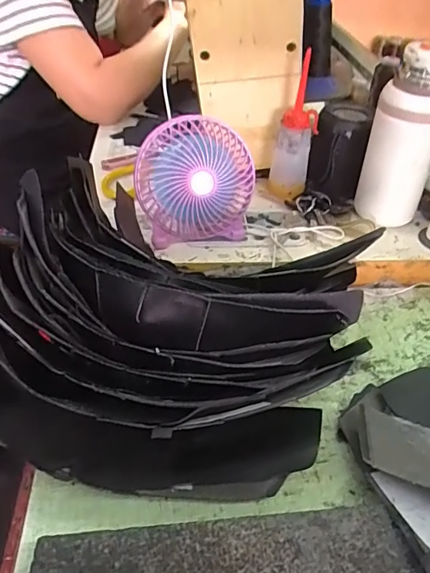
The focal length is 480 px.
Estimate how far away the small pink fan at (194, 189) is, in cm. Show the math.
Endpoints: (193, 114), (193, 241)
Physical span ≈ 14.5 cm
Apparent span = 241 - 114 = 127 px
Depth = focal length × physical span / apparent span = 480 × 14.5 / 127 = 54.8 cm
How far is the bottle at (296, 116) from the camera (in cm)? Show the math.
Endpoints: (310, 48), (276, 197)
Physical span ≈ 20.0 cm
Apparent span = √((310 - 276)² + (197 - 48)²) = 153 px
Depth = focal length × physical span / apparent span = 480 × 20.0 / 153 = 62.7 cm
